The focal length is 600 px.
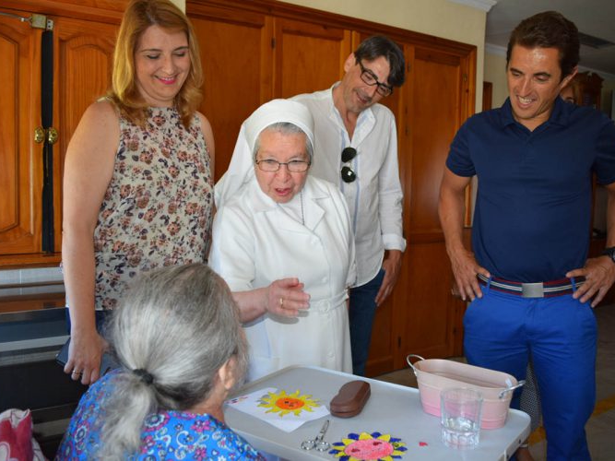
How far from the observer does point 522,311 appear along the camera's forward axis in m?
1.92

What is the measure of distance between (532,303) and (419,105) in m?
2.77

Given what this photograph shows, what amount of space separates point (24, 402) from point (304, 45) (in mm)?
2493

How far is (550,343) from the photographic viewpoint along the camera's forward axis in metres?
1.90

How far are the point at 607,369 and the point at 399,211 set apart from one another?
307 cm

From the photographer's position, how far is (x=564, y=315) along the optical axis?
1.89 meters

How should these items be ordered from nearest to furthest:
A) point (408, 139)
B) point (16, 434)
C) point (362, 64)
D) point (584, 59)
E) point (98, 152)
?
point (16, 434) < point (98, 152) < point (362, 64) < point (408, 139) < point (584, 59)

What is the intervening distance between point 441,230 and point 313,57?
5.67 ft

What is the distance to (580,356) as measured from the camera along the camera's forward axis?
1.88m

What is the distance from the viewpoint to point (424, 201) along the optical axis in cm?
455

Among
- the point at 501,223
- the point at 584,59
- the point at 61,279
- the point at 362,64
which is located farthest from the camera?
the point at 584,59

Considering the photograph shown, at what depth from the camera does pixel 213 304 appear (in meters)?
1.02

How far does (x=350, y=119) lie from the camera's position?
8.35 feet

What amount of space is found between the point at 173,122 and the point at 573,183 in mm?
1270

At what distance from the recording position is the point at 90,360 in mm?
1636

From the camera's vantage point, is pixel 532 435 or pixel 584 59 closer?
pixel 532 435

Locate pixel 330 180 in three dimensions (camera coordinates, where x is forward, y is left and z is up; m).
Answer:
(2.47, -0.09, 0.21)

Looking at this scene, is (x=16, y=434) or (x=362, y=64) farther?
(x=362, y=64)

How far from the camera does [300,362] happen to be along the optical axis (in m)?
1.81

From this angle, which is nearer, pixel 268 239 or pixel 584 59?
pixel 268 239

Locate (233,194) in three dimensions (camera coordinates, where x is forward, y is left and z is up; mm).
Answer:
(1942, 238, 118)

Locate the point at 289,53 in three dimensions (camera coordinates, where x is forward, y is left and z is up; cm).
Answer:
(361, 11, 106)

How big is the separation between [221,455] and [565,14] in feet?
17.5
